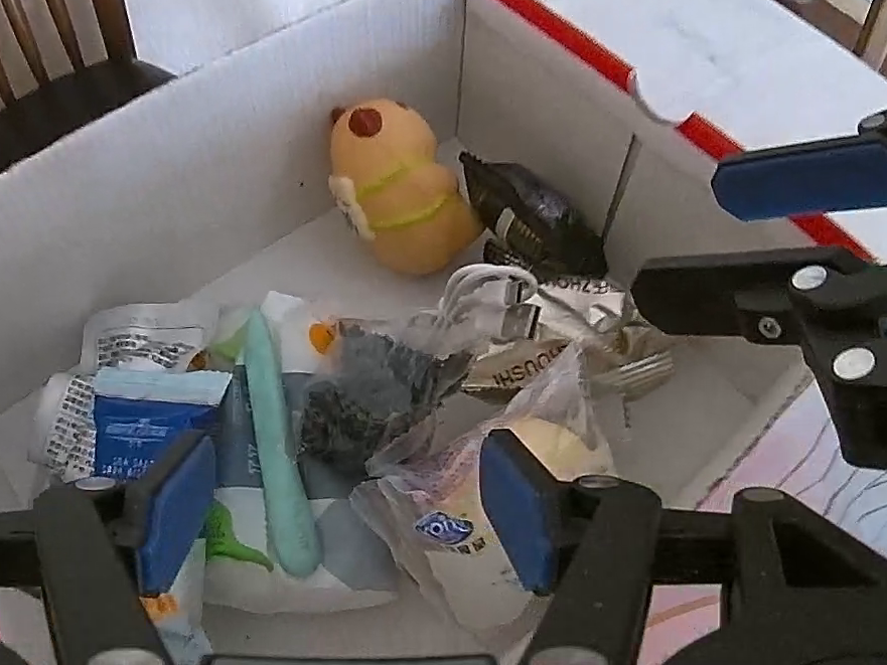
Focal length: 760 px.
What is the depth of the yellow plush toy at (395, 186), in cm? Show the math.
Actual size ≈ 4.4 cm
Endpoints: (344, 214), (441, 163)
Size in the image = √((441 − 344)² + (214 − 163)²) = 110 px
Distance from the camera = focal length × actual size ÷ size in the image = 760 × 4.4 ÷ 110 = 30.4 cm
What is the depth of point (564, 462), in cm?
23.1
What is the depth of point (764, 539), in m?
0.076
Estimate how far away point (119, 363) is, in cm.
27.8
